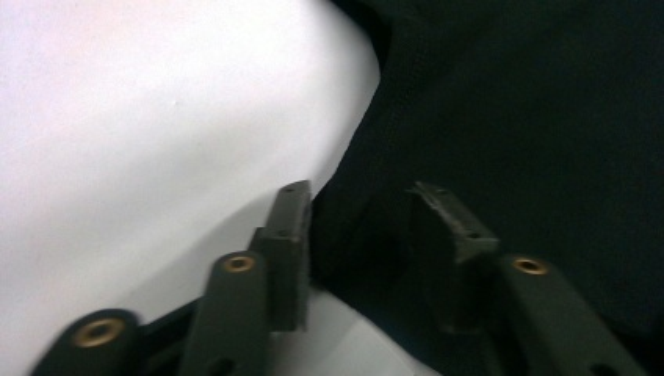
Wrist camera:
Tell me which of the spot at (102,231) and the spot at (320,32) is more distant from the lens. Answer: spot at (320,32)
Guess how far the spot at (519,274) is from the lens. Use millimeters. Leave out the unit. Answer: 63
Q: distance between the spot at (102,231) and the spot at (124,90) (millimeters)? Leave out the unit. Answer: 55
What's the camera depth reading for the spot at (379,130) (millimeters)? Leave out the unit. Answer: 115
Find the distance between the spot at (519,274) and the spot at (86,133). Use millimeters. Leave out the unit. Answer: 134
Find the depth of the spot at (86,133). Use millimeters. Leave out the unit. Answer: 115
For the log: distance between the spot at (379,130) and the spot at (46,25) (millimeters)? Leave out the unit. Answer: 136
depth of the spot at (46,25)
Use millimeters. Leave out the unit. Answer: 131
